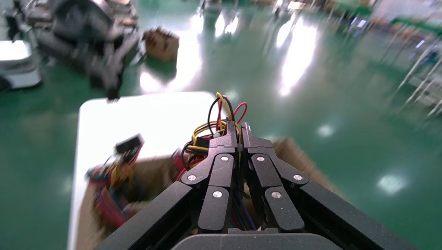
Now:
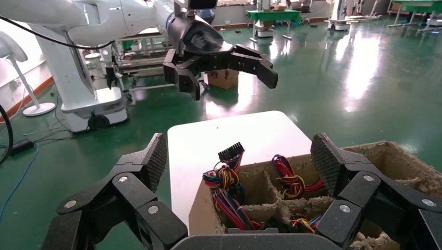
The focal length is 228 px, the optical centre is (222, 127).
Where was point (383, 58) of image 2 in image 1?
[316, 49]
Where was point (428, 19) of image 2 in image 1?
[354, 20]
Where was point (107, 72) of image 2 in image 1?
[7, 20]
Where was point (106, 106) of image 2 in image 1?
[8, 65]
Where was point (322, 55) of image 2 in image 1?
[265, 38]
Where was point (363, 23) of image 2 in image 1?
[303, 14]
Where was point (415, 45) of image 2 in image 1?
[341, 41]
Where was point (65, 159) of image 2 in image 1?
out of view
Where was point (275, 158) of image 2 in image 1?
[176, 152]
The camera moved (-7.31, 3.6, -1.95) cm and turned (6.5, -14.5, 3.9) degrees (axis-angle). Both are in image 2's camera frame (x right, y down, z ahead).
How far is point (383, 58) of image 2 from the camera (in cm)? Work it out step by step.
In image 1: (316, 49)
Lens distortion: small
Corrected for the turn = (316, 49) rotated by (-6.5, 14.5, -3.9) degrees = (382, 59)
Shift in x = 382 - 383 = -1 px, too small to triangulate
Estimated depth ≈ 387.8 cm
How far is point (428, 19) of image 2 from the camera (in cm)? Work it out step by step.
In image 1: (354, 20)
Lens distortion: small
Corrected for the turn = (354, 20) rotated by (-6.5, 14.5, -3.9) degrees = (427, 21)
Shift in y = 21 - 19 = 2 px, too small to triangulate
Estimated depth ≈ 570.1 cm
